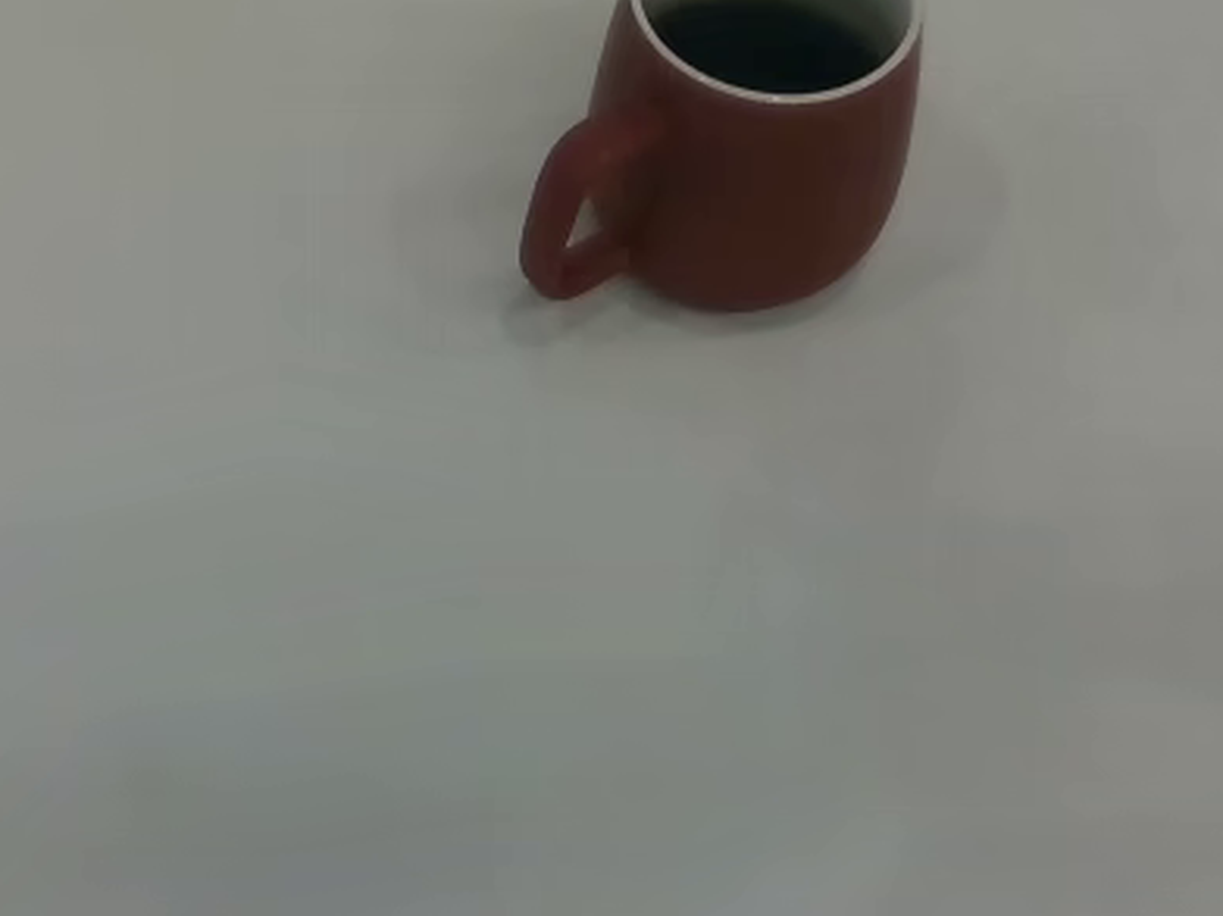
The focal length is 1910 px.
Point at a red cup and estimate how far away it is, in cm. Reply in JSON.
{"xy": [758, 139], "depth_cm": 50.8}
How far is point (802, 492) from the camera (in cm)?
55.7
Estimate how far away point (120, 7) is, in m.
0.638
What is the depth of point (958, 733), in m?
0.522
